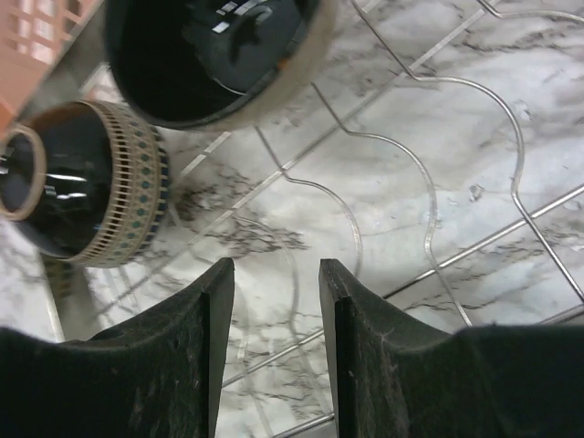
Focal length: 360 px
Looking at the gripper, is the glossy black bowl located at x=177, y=38 off to its left or its right? Tell me briefly.
Answer: Left, that's it.
For the next grasp on the dark bowl located at x=84, y=166, shift left or shift right? Answer in a sentence.
Answer: Pretty sure it's left.
From the tips of the fingers, how far forward along the approach axis is the dark bowl located at x=84, y=166? Tell me briefly.
Answer: Around 6.7 cm forward.
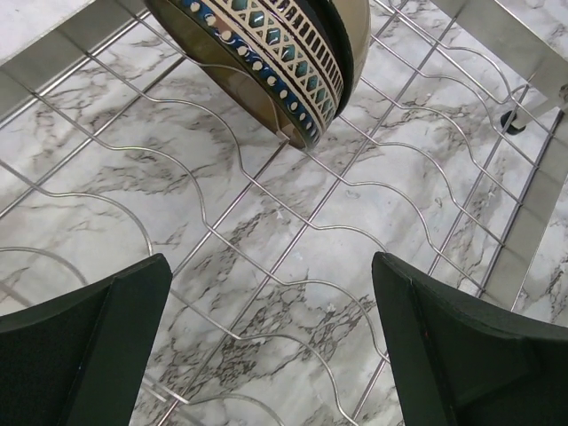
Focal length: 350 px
Looking at the gripper, is the rack located at x=130, y=161 off to its left or its right? Tell me briefly.
Answer: Left, that's it.
From the tips of the fingers, how far forward along the approach axis is the rack located at x=130, y=161? Tell me briefly.
Answer: Around 10.0 cm forward.
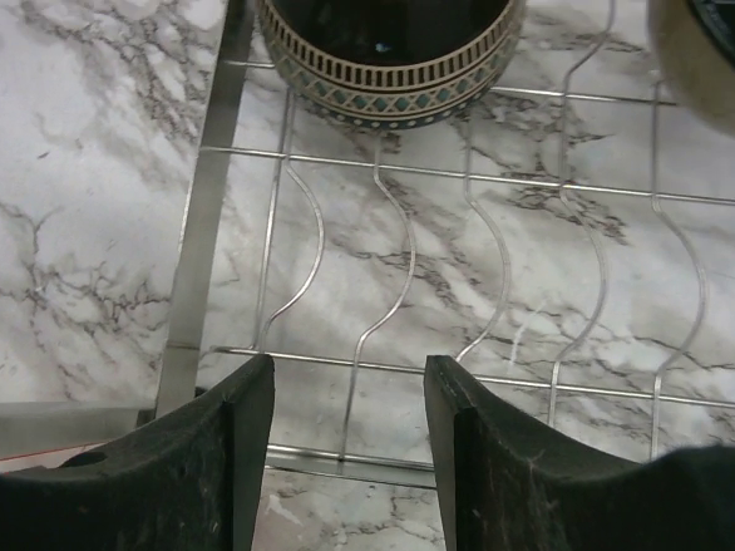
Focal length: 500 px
Looking at the gripper, is the glossy black bowl located at x=379, y=63 off to its left or its right? Tell me briefly.
Answer: Right, that's it.
From the tips of the fingers, how far forward along the approach axis is the glossy black bowl located at x=379, y=63? Tell me briefly.
Answer: Around 9.9 cm forward.
